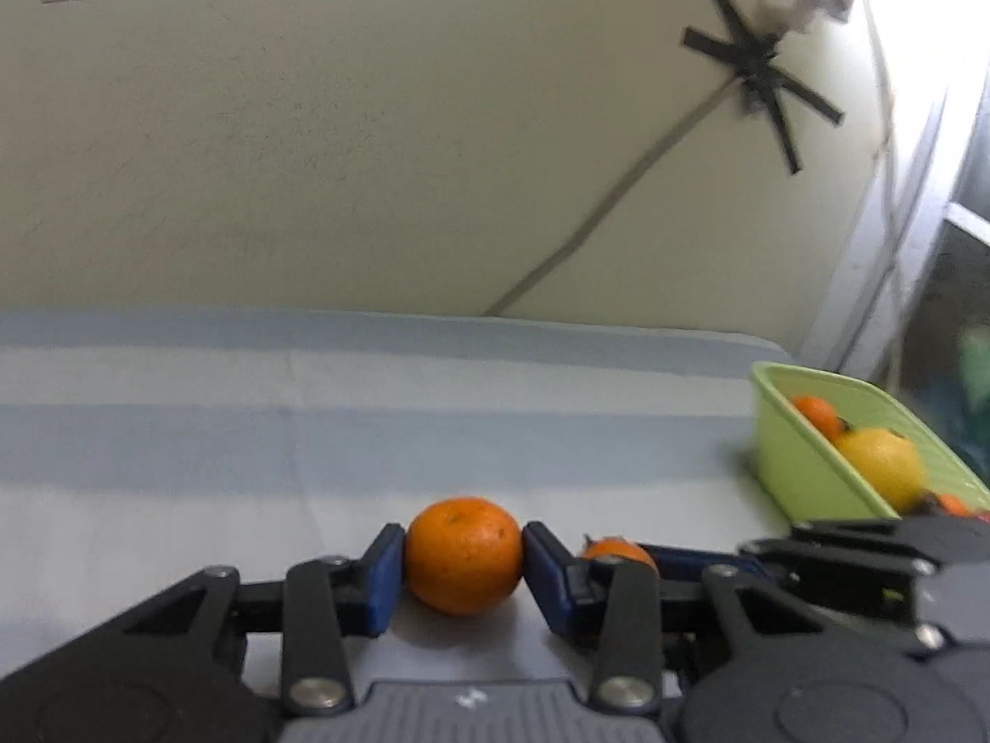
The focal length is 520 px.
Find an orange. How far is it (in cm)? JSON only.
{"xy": [463, 555], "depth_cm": 13.1}
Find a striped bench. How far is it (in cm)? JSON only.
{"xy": [108, 466], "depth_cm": 17.0}
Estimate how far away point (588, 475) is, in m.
0.237
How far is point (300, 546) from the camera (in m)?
0.166
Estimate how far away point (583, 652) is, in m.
0.154
